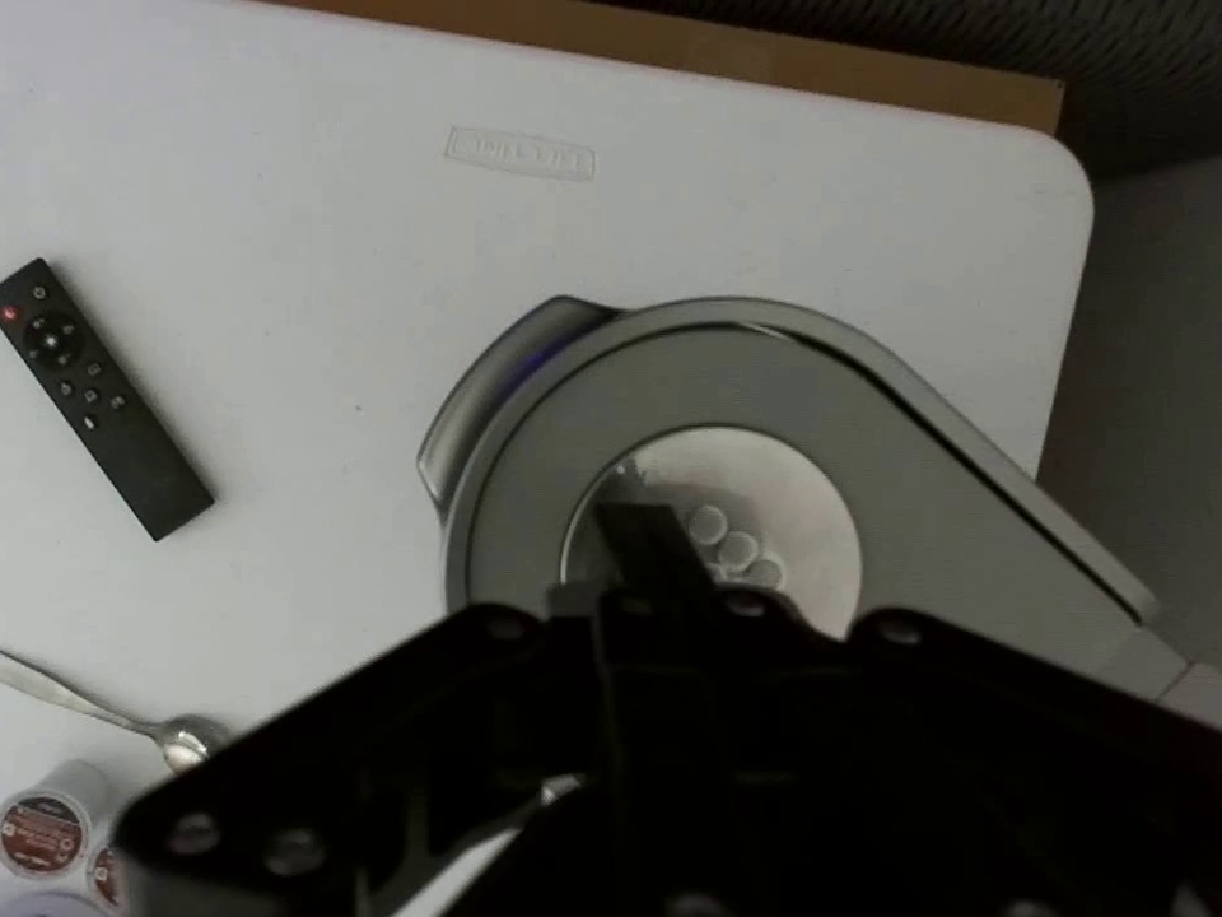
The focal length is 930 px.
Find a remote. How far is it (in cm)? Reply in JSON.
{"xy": [59, 345], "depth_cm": 47.6}
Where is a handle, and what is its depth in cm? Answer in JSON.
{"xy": [1, 666], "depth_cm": 51.4}
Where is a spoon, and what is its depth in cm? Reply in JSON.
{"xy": [189, 736], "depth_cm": 51.4}
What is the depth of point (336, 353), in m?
0.495
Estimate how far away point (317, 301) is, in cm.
49.1
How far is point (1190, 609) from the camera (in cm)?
66.0
